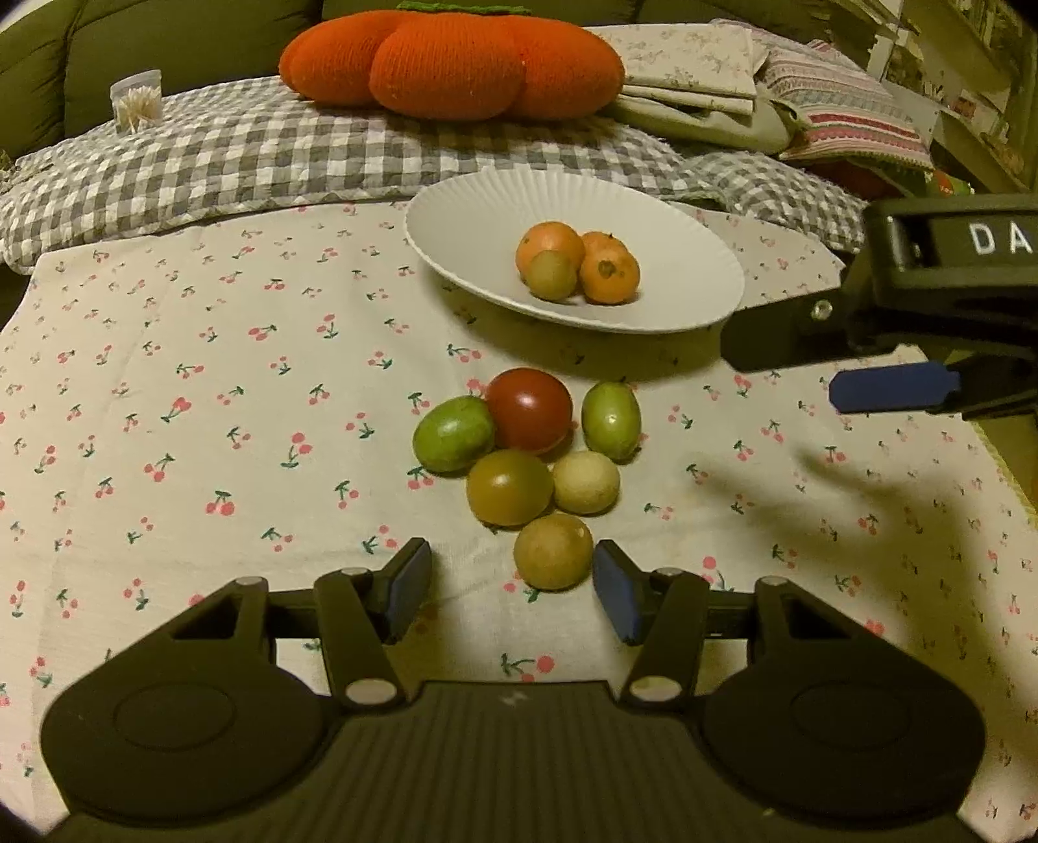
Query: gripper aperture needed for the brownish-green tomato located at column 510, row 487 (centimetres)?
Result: ~3.1 cm
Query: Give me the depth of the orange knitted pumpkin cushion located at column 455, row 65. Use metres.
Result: ~0.295 m
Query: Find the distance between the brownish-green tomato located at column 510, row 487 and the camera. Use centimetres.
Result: ~16.8 cm
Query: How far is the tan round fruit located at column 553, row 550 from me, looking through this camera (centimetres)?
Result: ~15.3 cm
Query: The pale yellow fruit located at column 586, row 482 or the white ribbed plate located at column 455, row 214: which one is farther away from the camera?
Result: the white ribbed plate
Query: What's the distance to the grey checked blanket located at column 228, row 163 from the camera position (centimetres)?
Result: ~30.0 cm
